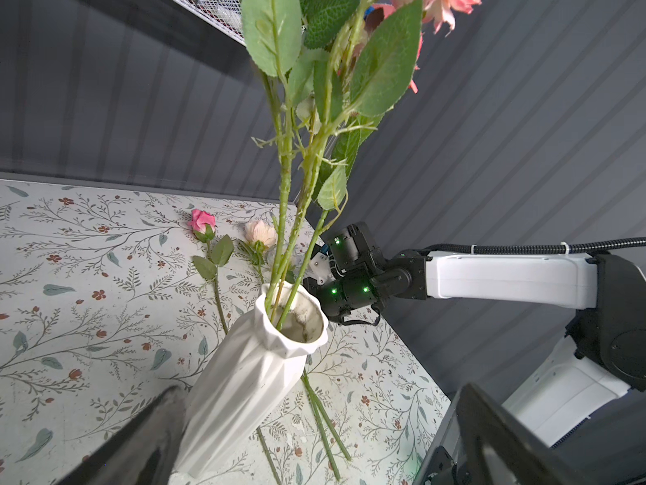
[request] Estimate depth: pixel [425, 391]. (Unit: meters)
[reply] ~0.662 m
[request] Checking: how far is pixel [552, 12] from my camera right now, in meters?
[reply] ~0.584 m
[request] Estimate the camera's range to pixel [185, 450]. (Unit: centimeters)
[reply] ~29.2 cm
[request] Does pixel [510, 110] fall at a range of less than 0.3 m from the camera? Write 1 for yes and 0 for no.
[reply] 0
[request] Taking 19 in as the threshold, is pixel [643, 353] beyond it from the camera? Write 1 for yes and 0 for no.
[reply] 0
